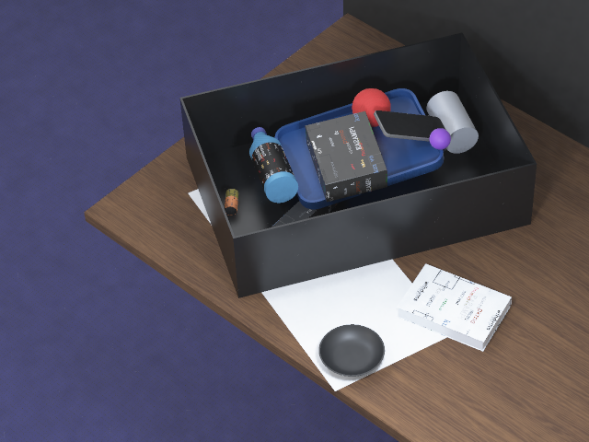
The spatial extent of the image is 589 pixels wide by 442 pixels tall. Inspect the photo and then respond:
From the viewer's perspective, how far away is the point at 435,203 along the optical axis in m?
3.27

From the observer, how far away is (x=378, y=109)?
3447 millimetres

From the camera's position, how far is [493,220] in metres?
3.36

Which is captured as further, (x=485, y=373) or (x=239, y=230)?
(x=239, y=230)

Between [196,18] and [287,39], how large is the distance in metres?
0.30

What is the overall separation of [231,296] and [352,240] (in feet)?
0.84

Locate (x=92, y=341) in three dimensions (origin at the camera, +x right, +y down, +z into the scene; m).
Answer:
(-0.519, 0.309, 4.424)

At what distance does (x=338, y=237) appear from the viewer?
10.677 feet

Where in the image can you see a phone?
[407, 125]

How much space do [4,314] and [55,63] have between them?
972 mm

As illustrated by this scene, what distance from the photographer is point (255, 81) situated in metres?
3.46

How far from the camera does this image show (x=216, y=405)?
427.1 cm

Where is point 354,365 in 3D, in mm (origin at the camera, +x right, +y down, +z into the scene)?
(111, 265, 3170)

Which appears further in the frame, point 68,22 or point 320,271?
point 68,22

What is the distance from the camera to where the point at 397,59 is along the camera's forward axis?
3.53 m

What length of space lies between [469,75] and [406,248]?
433 millimetres

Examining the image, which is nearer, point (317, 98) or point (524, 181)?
point (524, 181)

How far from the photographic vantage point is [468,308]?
3.22 metres

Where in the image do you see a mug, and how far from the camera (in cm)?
(454, 121), 346.6 cm
